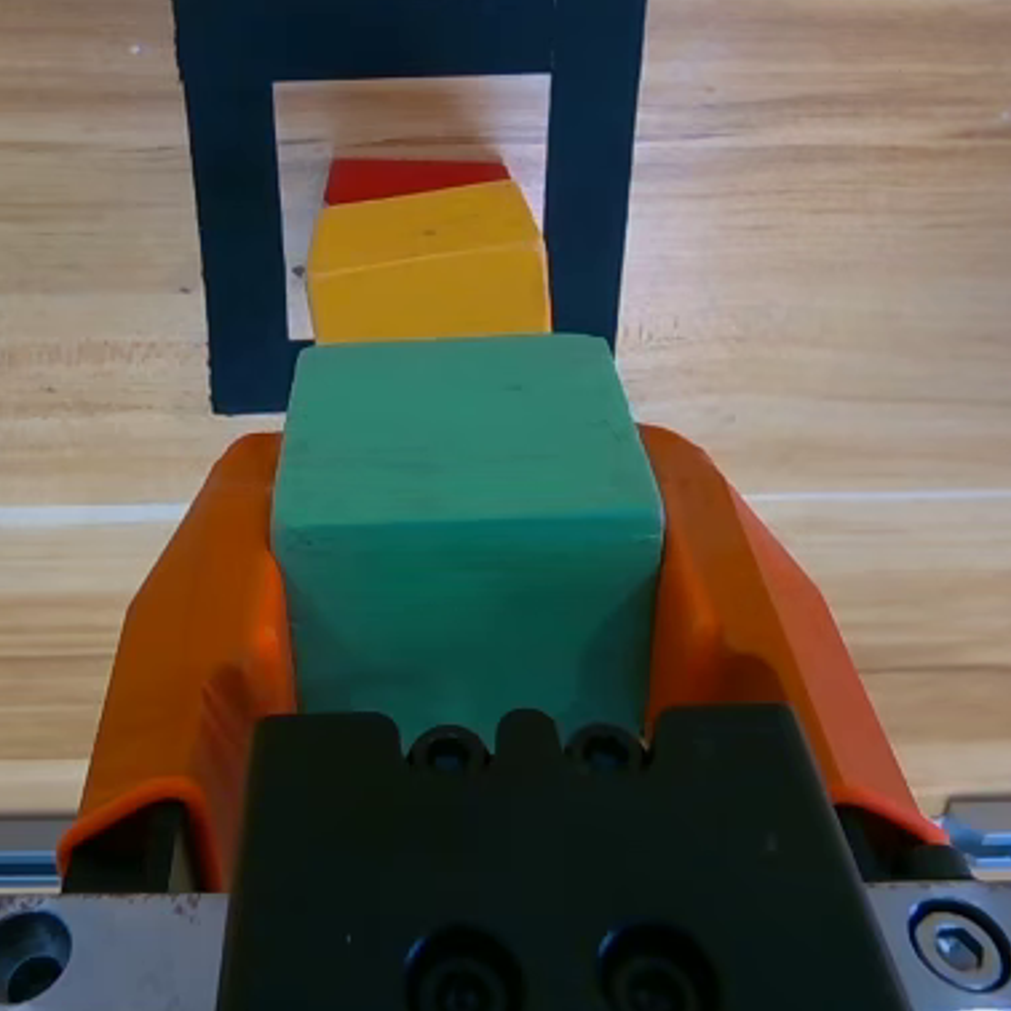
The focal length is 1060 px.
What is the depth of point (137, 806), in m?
0.086
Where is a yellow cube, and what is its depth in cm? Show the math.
Location: (431, 266)
Edge pixels: (307, 268), (545, 256)
Size in the image = √((545 - 307)² + (268 - 256)²) = 238 px
Real size ≈ 3.9 cm
Distance from the camera = focal length × real size / size in the image = 1060 × 3.9 / 238 = 17.4 cm
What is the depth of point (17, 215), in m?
0.248
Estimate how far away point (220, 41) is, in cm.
23.1
